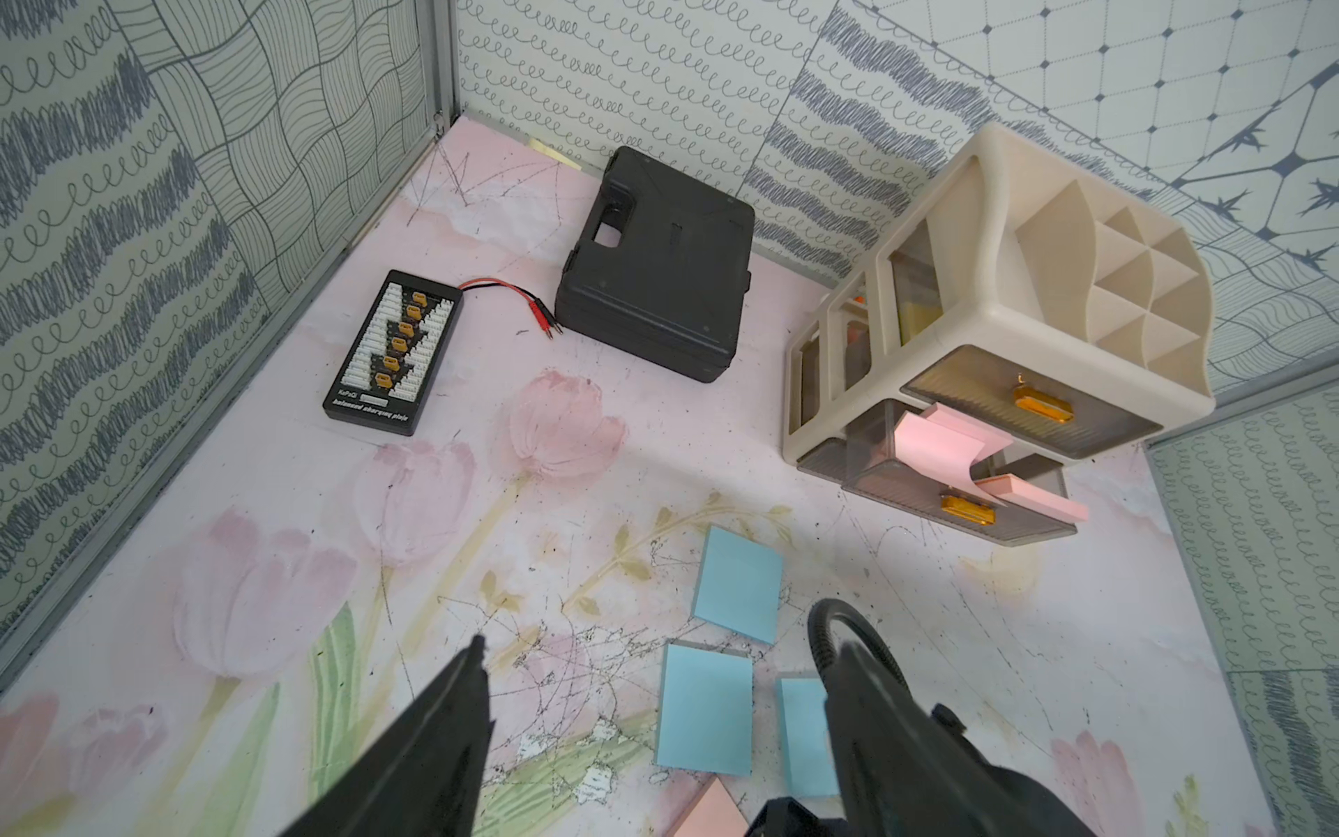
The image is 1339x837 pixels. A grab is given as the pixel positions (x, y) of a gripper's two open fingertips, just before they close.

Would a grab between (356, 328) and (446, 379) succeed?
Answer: Yes

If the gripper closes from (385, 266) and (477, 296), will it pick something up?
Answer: No

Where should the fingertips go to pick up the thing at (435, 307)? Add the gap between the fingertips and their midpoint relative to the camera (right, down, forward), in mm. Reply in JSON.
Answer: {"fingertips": [[349, 335], [455, 363]], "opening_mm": 90, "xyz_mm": [-232, -48, 425]}

